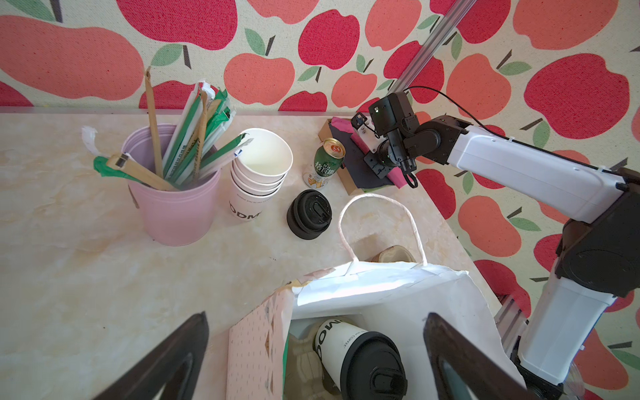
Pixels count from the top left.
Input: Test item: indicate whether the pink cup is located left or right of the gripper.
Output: Left
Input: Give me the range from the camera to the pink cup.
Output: Around 29.5 centimetres
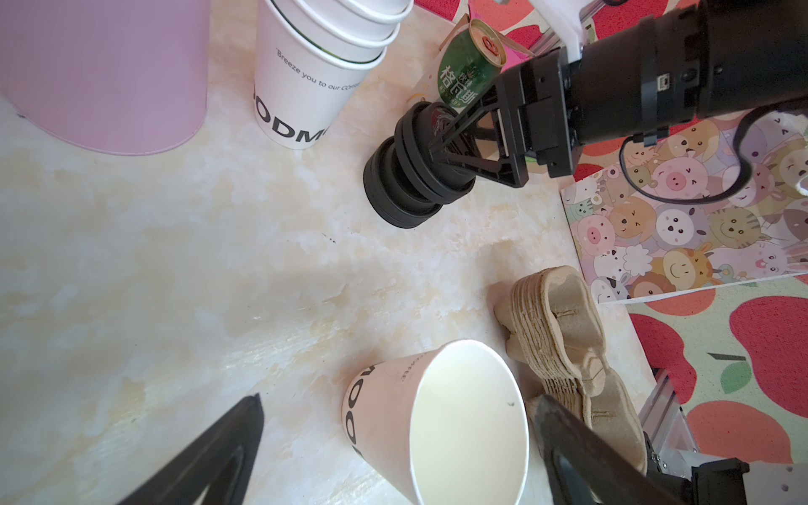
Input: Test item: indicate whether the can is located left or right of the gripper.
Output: Right
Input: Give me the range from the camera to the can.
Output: Around 28.4 centimetres
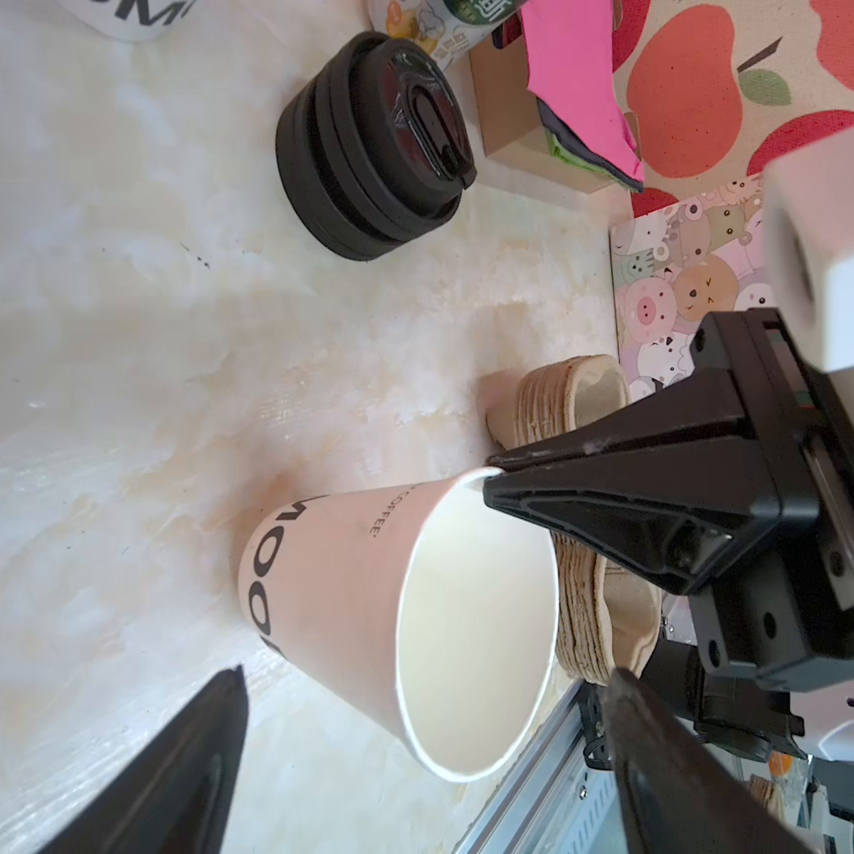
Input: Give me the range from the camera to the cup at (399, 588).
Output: Around 12.7 centimetres
